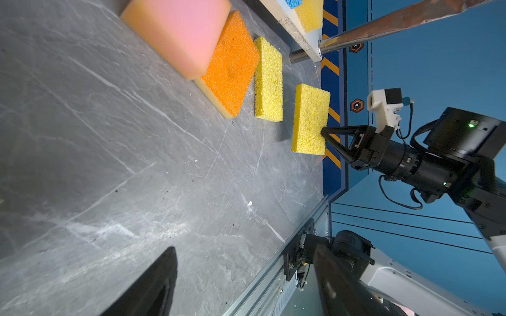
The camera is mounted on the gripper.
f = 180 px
### What is the projected distance from the fingertips to the coarse yellow sponge at (310, 11) along the approach direction? A rough figure will do.
0.27 m.

### From the wrist camera view, how far is the pink sponge at (180, 26) from the fingertips? A rough figure will do.
0.18 m.

### alignment move for the coarse yellow sponge at (310, 11)? A rough figure will do.
Right 0.10 m, up 0.15 m.

### up/down in my cam frame to face the orange sponge at (224, 83)
Up.

### How far away along the pointing direction is the orange sponge at (224, 83) from the gripper fingertips? A rough figure will do.
0.16 m.

